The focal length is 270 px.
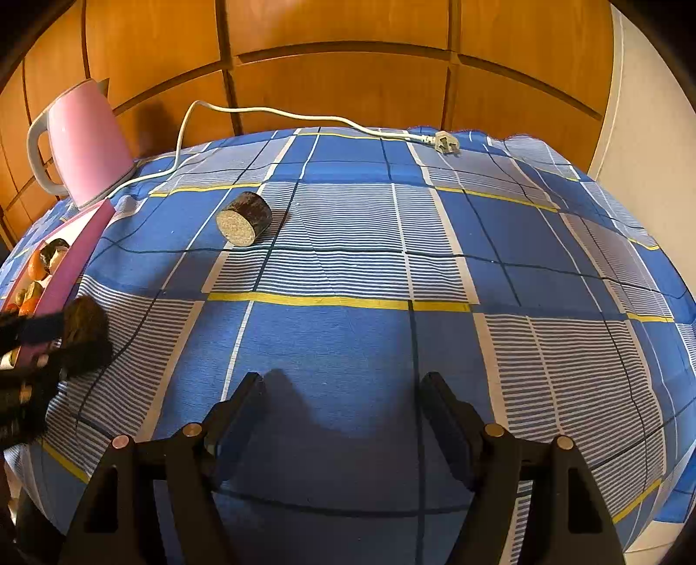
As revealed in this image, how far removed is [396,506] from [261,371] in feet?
0.288

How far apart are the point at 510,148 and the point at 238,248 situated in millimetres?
480

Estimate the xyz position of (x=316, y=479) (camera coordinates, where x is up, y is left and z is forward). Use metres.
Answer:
(-0.071, 0.011, 0.091)

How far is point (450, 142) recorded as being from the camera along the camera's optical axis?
0.301 meters

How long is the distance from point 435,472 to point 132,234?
0.317 meters

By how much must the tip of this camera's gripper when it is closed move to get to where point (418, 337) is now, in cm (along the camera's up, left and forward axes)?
(1.9, -3.9, 0.7)

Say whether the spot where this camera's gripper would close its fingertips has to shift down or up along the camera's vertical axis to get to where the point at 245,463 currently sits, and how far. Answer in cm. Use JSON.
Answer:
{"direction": "down", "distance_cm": 3.2}

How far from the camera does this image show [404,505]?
82 mm

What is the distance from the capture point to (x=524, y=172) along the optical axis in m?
0.293

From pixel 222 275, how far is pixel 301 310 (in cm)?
6.8

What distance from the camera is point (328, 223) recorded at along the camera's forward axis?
0.667ft

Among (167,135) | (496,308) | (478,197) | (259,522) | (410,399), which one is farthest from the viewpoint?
(167,135)

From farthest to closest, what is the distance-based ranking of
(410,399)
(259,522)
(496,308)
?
(496,308) > (410,399) > (259,522)

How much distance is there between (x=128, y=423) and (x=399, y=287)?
17.7 cm

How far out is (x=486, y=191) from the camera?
24.4cm

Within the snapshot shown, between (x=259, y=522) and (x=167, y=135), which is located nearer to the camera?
(x=259, y=522)

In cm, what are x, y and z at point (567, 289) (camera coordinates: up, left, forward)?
(1.1, -17.8, 15.6)

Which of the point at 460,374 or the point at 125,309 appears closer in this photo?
the point at 460,374

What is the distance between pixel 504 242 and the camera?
0.189 meters

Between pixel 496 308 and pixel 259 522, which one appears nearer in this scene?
pixel 259 522

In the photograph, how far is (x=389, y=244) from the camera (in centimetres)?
18.6

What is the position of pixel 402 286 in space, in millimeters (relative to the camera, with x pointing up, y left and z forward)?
(10, -36, 160)

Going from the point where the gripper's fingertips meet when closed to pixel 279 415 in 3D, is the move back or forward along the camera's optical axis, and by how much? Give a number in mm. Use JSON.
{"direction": "back", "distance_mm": 19}

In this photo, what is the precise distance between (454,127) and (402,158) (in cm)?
21.0

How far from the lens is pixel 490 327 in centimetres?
13.8

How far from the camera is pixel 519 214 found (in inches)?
8.64

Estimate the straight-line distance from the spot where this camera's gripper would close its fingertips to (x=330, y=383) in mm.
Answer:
11
